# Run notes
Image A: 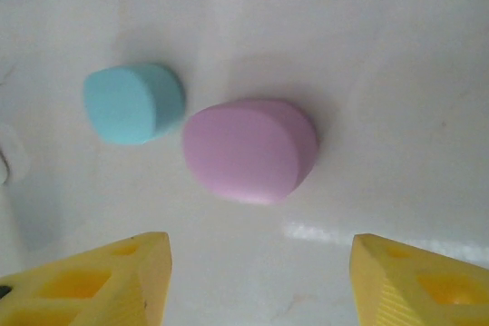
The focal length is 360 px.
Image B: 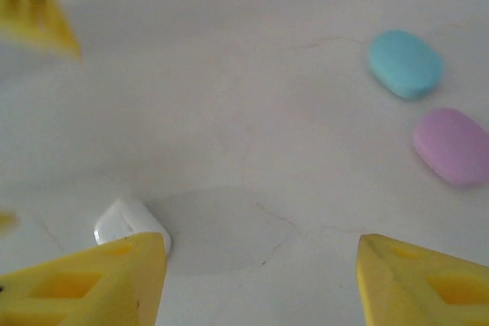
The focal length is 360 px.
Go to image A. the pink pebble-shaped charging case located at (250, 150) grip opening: 60 millimeters
